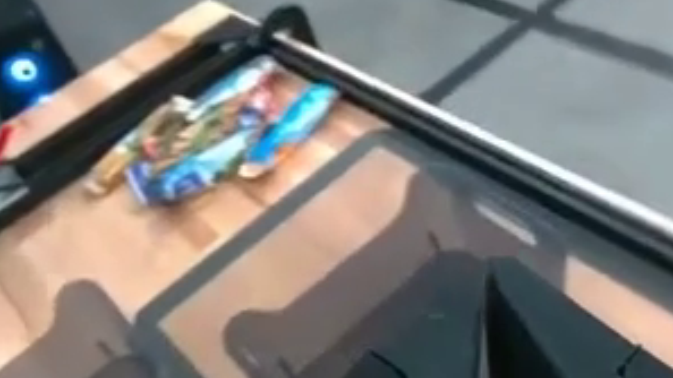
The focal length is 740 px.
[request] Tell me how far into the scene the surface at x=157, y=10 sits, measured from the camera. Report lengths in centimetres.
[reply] Roughly 298.3 centimetres from the viewpoint.
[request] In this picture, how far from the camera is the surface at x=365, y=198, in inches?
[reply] The camera is 25.3 inches from the surface at x=365, y=198.
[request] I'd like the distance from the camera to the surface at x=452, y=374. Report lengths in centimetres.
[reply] I'd estimate 7.0 centimetres.
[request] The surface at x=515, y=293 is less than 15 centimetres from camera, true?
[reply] Yes.
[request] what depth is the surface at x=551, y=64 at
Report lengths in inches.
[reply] 80.2 inches, roughly.
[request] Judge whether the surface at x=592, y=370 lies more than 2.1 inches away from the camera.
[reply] Yes.
